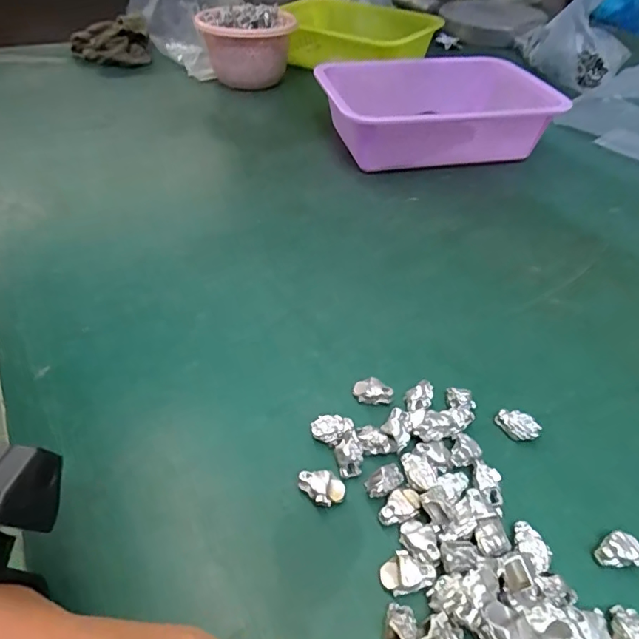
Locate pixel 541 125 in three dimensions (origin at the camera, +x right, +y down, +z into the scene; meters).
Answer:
(0.251, -0.220, 0.557)

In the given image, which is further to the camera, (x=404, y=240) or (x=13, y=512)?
(x=404, y=240)

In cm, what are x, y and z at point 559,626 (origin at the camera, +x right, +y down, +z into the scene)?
(10.0, 12.8, 20.5)

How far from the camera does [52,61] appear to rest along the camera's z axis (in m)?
0.771

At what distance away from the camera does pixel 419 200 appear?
0.531 meters

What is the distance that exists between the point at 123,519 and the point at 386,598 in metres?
0.145

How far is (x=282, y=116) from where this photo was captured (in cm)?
68.3

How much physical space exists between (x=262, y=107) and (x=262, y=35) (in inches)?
4.30

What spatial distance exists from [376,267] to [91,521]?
0.945ft

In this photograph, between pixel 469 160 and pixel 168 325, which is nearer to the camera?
pixel 168 325

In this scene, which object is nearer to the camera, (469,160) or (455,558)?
(455,558)

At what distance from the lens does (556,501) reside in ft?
0.922

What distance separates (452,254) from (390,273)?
6.9 centimetres

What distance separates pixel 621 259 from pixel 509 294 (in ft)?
0.429

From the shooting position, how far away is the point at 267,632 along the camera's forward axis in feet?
0.736

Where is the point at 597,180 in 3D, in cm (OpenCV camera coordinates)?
(31.9, -15.9, 56.3)

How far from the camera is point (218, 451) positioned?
0.301m

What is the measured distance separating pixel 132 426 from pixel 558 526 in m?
0.255

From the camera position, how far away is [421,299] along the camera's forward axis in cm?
40.9

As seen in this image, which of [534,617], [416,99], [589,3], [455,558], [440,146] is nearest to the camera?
[534,617]

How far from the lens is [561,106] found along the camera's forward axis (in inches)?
21.73

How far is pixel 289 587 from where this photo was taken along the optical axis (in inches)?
9.45

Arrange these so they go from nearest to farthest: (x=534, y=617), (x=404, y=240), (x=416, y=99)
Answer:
(x=534, y=617) < (x=404, y=240) < (x=416, y=99)
